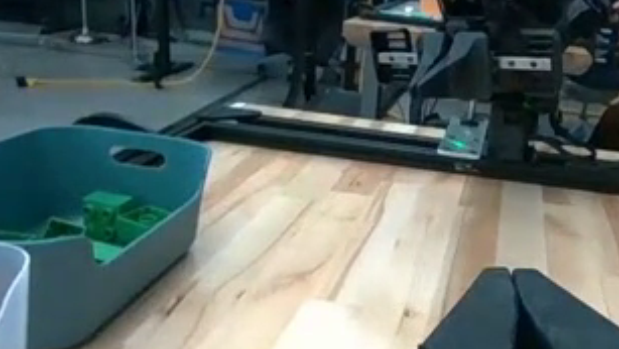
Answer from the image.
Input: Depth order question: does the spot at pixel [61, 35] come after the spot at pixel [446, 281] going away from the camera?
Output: Yes.
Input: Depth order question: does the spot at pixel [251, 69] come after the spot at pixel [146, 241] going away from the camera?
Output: Yes.
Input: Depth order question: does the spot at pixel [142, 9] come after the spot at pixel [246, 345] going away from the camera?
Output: Yes.
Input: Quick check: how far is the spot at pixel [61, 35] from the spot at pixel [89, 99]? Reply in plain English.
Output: ~0.98 m
